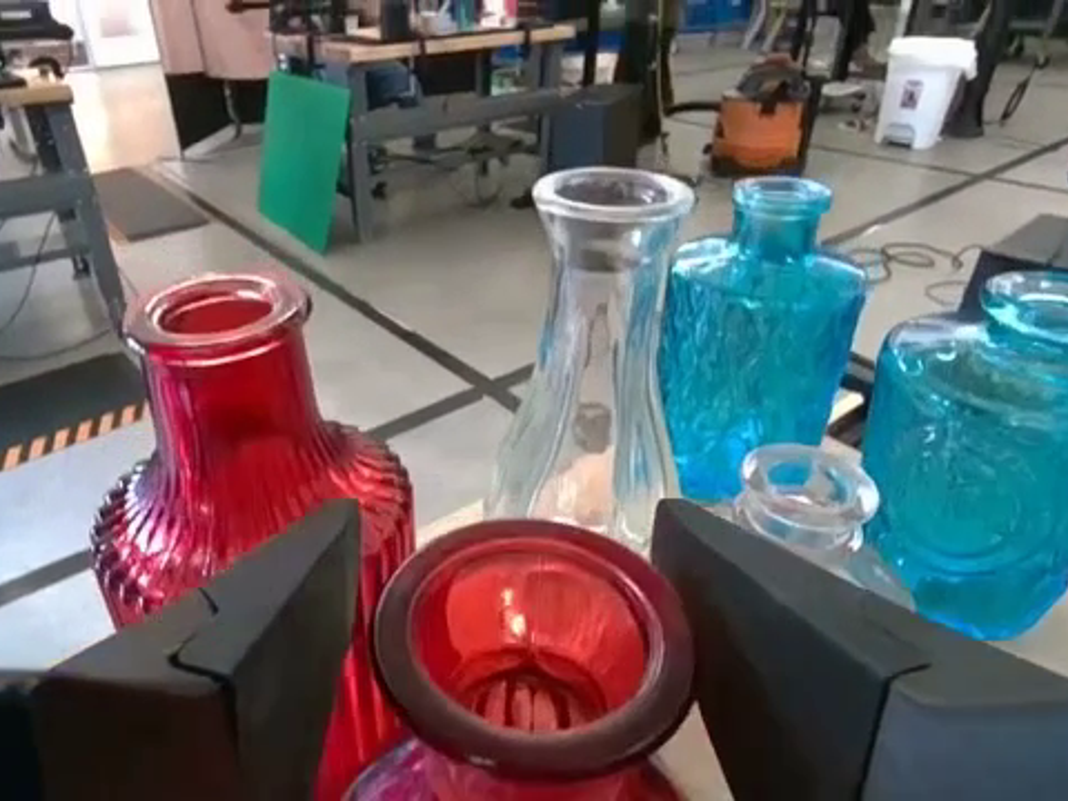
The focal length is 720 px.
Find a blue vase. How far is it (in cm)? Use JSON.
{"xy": [1013, 419], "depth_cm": 17.4}
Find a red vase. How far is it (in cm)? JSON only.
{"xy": [252, 459], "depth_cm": 11.8}
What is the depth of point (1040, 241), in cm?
183.0
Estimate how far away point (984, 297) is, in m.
0.18
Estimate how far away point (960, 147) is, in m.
4.54
